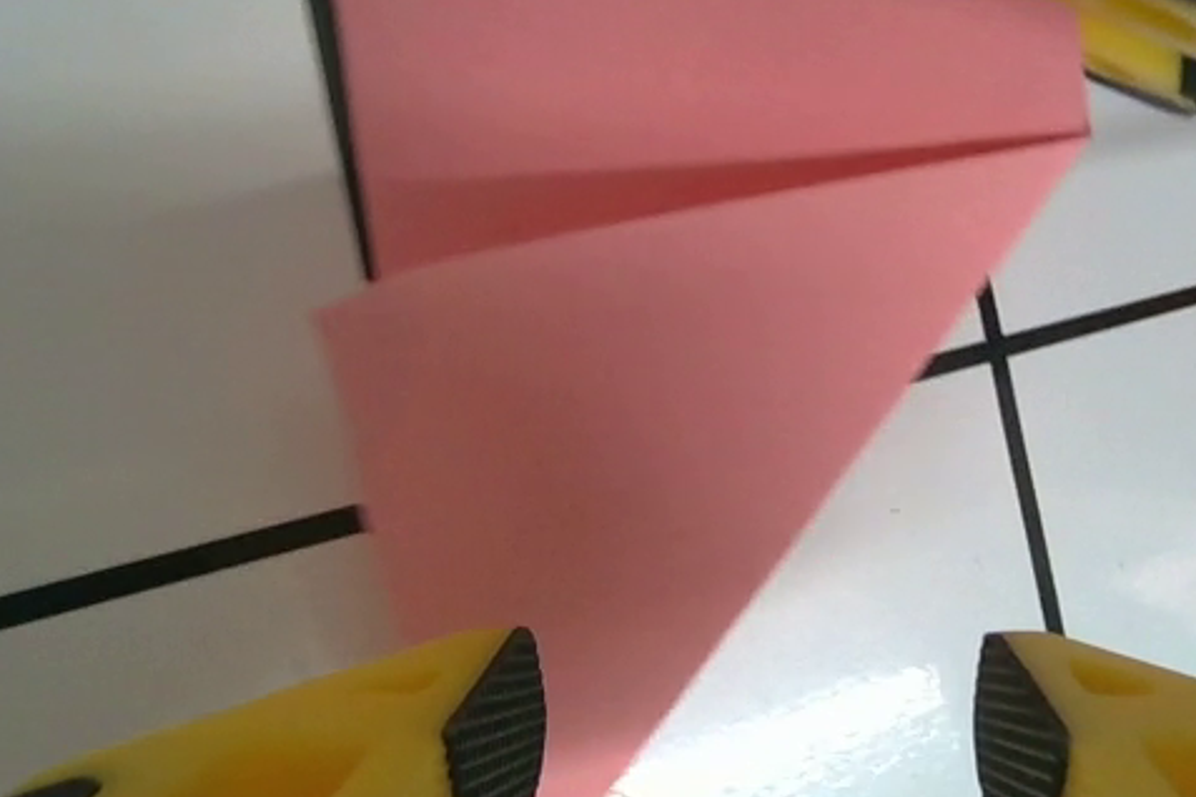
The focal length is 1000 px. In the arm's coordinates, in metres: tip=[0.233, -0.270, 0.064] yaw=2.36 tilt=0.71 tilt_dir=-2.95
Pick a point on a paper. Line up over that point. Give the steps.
Paper: pixel (608, 469)
Going straight down, the gripper lands at: (611, 598)
Offset right in the image: about -0.002 m
Offset up in the image: about 0.018 m
Image right, in the arm's axes = (cos(yaw), sin(yaw)) = (cos(2.36), sin(2.36)) = (-0.710, 0.704)
Image up, in the arm's axes = (-sin(yaw), cos(yaw)) = (-0.704, -0.710)
Move = offset right * image right + offset up * image up = -0.002 * (-0.710, 0.704) + 0.018 * (-0.704, -0.710) = (-0.011, -0.014) m
Goal = tip + move = (0.233, -0.270) + (-0.011, -0.014) = (0.222, -0.284) m
Length of the move = sqrt((-0.011)^2 + (-0.014)^2) = 0.018 m
Lined up before moving (within 0.02 m)? 0.018 < 0.02, so yes
